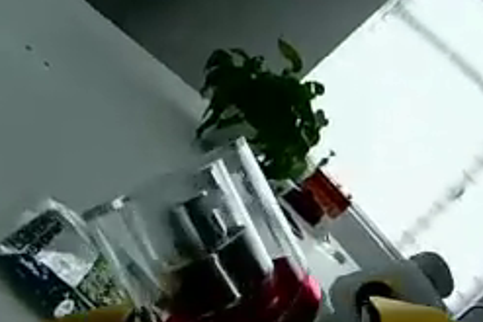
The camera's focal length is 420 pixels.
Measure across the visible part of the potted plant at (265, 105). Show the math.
Physical size: about 32.8 cm
Edges: (205, 80), (321, 128)
Size in pixels = sqrt((321 - 205)^2 + (128 - 80)^2) = 126 px
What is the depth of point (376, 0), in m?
2.68
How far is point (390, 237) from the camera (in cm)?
229.8
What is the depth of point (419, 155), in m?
2.37
